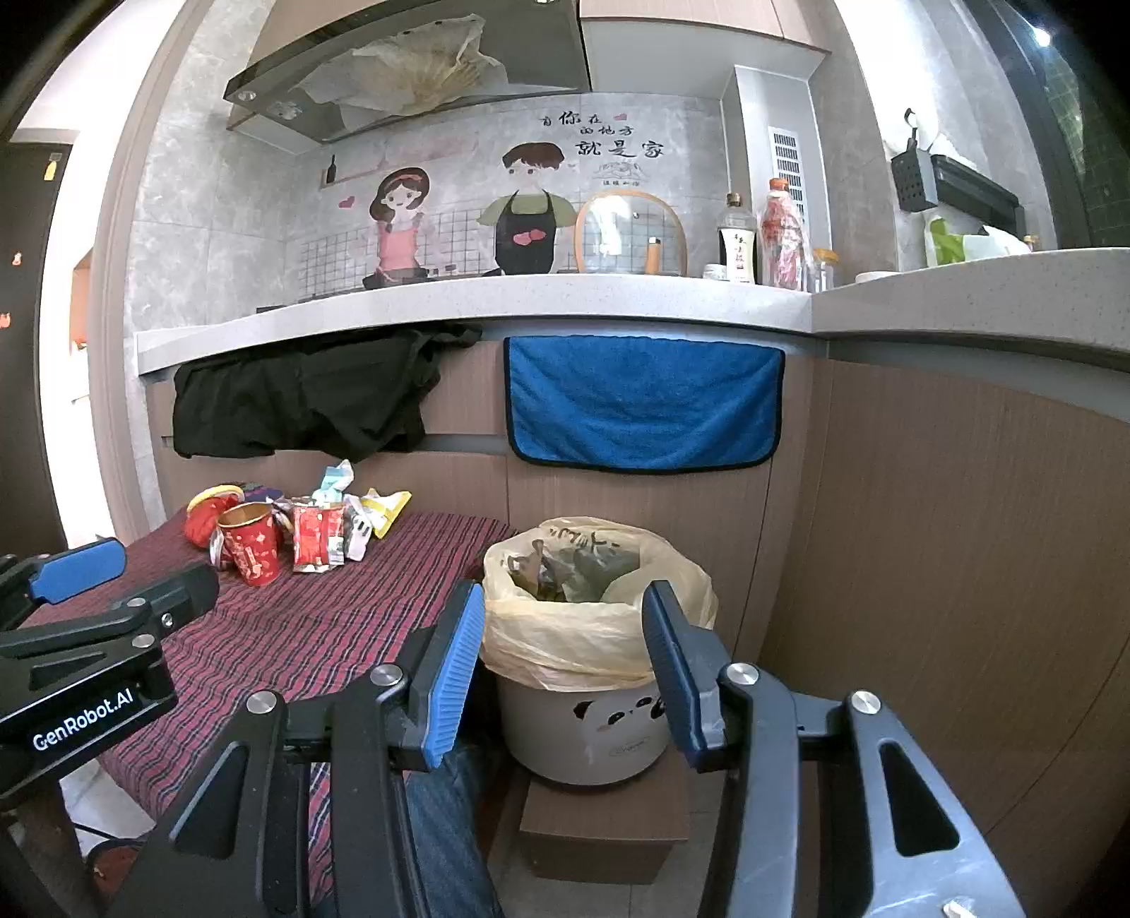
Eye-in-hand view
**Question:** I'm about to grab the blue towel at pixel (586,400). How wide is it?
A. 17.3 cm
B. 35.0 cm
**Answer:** A.

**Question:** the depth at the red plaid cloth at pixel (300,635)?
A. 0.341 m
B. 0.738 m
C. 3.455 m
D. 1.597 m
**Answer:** A.

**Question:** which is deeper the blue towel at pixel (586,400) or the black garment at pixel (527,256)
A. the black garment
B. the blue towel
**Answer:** A.

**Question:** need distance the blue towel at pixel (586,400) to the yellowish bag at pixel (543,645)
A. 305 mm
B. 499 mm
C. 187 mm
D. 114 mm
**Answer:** A.

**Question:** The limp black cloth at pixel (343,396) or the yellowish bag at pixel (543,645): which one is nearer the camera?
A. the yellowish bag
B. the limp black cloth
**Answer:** A.

